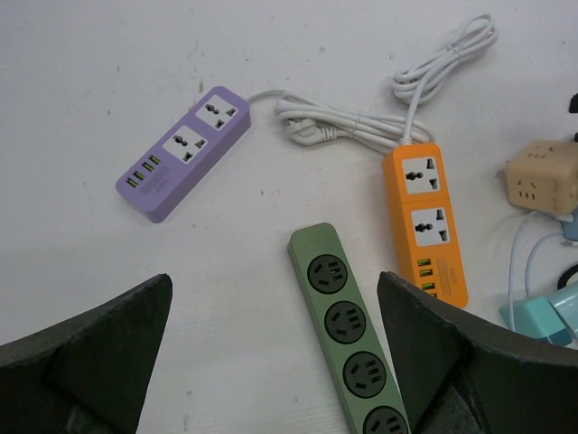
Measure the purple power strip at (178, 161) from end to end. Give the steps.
Physical size ≈ 15.9 cm
Endpoints: (133, 207), (241, 99)
Size in pixels = √((241 − 133)² + (207 − 99)²) = 153 px
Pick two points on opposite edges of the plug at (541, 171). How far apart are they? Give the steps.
Physical size ≈ 7.5 cm
Endpoints: (541, 141), (541, 211)
Size in pixels = 211 − 141 = 70 px
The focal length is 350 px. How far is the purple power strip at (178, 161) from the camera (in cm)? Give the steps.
Distance = focal length × physical size ÷ size in pixels = 350 × 15.9 ÷ 153 = 36.4 cm
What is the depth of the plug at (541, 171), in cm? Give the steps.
Distance = focal length × physical size ÷ size in pixels = 350 × 7.5 ÷ 70 = 37.5 cm
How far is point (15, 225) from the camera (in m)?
0.34
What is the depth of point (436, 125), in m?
0.42
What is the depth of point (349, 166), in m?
0.39
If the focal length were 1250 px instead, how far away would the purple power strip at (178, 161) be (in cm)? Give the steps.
Distance = focal length × physical size ÷ size in pixels = 1250 × 15.9 ÷ 153 = 129.9 cm
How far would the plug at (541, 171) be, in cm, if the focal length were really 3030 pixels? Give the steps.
Distance = focal length × physical size ÷ size in pixels = 3030 × 7.5 ÷ 70 = 324.6 cm
